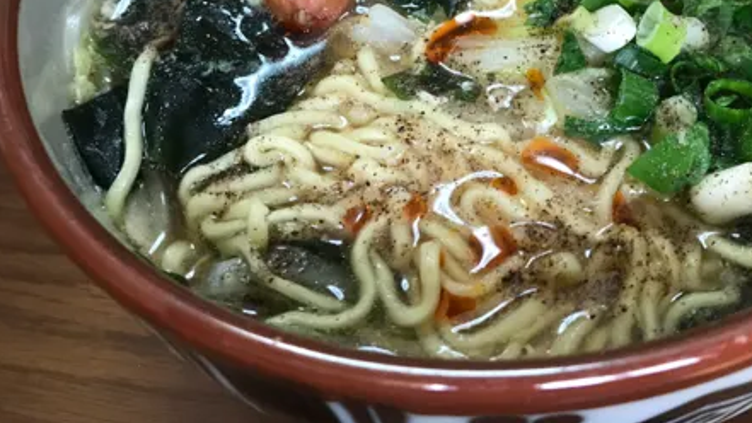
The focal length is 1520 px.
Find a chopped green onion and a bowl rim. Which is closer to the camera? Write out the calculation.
Chopped green onion: pixel (674, 161), depth ~ 30.7 cm
Bowl rim: pixel (572, 369), depth ~ 24.0 cm
Comparison: 24.0 < 30.7
Answer: bowl rim
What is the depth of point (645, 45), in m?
0.326
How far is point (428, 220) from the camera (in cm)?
31.3
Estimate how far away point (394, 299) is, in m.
0.298
